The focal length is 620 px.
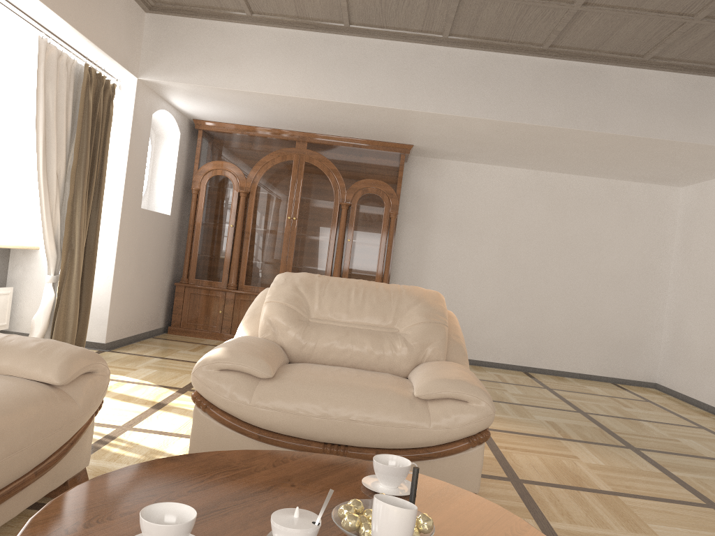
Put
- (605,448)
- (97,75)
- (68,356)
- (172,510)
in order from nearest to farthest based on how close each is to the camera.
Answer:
1. (172,510)
2. (68,356)
3. (605,448)
4. (97,75)

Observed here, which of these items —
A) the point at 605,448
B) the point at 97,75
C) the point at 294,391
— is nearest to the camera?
the point at 294,391

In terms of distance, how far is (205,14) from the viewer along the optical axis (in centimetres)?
510

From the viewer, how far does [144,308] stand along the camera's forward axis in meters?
6.01

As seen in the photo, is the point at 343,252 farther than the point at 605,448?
Yes

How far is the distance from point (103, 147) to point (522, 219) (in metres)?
4.48

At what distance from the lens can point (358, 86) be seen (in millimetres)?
5131

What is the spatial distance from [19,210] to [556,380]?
5.47m

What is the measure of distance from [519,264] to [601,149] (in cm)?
181

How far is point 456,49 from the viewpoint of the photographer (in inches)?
201

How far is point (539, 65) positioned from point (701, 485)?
3.34 m

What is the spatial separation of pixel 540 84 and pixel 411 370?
3.08 metres

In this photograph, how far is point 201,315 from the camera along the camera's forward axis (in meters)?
6.59

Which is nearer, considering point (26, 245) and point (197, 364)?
point (197, 364)

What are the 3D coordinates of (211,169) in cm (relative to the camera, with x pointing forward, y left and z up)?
(661, 155, 105)

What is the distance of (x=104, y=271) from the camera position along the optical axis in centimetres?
520

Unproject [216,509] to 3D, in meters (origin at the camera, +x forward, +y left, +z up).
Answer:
(1.39, 0.32, -0.54)

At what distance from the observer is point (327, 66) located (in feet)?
16.9

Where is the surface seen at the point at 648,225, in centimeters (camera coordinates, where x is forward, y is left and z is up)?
(703, -330, 49)

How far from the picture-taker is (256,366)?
263 centimetres

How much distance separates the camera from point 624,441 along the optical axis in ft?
13.9

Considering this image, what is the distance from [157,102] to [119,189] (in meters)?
1.00
